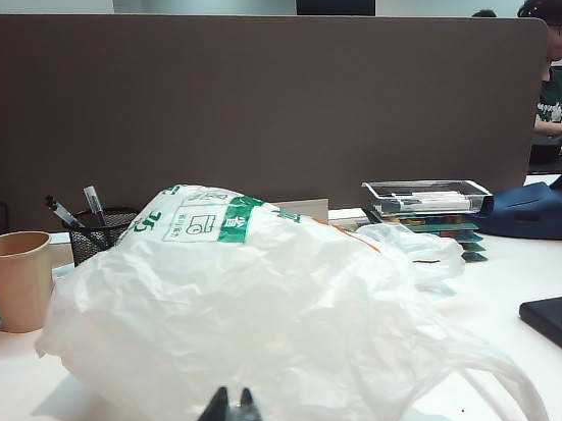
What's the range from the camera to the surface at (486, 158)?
around 88.0 cm

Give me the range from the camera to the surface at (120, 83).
around 69.0 cm

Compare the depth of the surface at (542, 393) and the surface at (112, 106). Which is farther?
the surface at (112, 106)

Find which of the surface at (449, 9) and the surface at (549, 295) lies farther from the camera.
the surface at (449, 9)

